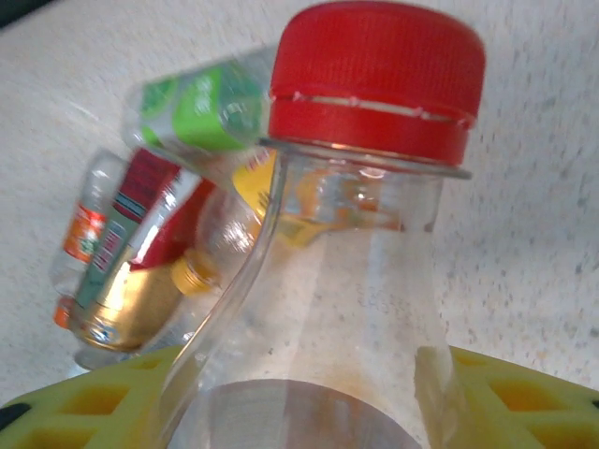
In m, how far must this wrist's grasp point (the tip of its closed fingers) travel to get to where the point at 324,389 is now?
0.028

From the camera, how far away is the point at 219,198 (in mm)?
237

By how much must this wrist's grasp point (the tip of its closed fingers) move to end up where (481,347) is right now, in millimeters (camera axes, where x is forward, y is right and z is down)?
(106, 97, 31)

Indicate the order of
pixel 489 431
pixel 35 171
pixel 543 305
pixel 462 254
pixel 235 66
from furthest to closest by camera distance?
pixel 35 171 → pixel 235 66 → pixel 462 254 → pixel 543 305 → pixel 489 431

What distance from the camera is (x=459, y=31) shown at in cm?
6.3

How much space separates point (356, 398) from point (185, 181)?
0.202 metres

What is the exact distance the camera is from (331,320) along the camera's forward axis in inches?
2.65

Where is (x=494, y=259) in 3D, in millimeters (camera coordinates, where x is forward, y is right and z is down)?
(205, 109, 18)

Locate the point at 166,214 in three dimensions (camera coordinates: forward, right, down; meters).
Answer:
(0.237, -0.087, -0.009)

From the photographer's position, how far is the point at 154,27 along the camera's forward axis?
0.385 meters

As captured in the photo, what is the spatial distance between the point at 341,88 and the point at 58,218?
1.380 feet

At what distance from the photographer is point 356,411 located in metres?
0.065

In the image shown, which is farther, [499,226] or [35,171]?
[35,171]

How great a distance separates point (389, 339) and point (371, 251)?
17 mm

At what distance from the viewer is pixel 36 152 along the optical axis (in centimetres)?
43.4

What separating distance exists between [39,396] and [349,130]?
73 mm

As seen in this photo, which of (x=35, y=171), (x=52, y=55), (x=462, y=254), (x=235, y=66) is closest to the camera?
(x=462, y=254)

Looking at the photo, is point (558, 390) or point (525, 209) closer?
point (558, 390)

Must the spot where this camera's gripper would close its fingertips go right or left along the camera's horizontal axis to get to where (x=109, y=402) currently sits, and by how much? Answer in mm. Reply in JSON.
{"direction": "left", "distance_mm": 38}

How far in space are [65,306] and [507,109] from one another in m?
0.357

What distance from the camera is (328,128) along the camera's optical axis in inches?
2.55

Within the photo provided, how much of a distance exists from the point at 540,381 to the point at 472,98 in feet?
0.182

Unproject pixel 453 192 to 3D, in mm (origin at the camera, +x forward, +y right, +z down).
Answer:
(222, 93, -22)

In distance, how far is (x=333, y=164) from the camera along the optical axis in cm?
6.6

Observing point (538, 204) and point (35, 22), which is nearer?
point (538, 204)

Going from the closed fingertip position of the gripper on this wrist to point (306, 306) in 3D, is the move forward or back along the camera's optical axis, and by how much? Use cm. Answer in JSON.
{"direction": "back", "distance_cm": 2.5}

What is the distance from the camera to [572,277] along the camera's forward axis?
18.8cm
